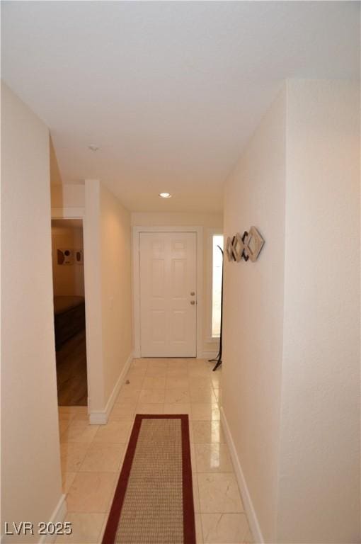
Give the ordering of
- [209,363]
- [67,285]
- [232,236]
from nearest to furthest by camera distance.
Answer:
[232,236]
[209,363]
[67,285]

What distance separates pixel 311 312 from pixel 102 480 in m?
1.90

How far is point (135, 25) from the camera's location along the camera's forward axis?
773mm

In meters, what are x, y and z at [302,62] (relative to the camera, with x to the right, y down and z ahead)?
(0.47, -0.80, 0.92)

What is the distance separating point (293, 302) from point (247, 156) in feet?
3.41

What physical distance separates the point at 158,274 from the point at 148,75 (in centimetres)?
304

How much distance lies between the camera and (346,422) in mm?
1071

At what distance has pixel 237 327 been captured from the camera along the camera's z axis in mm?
1822

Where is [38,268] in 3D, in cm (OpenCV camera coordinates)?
(-74, -2, 126)

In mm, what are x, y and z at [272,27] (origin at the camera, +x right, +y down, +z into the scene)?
(297, -789, 780)

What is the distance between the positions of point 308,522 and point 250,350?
2.58ft

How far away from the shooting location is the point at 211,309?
3.93m

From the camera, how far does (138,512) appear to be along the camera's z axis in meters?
1.51

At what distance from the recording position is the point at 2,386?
988 millimetres

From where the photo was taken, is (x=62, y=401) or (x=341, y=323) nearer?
(x=341, y=323)

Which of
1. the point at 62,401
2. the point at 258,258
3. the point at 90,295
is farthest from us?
the point at 62,401

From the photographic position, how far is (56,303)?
15.2 feet

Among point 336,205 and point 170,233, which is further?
point 170,233

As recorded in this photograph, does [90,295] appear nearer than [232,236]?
No

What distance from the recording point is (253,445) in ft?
4.64

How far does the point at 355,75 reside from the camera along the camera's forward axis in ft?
3.22

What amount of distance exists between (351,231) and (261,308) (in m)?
0.54

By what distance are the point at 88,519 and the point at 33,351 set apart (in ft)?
3.82
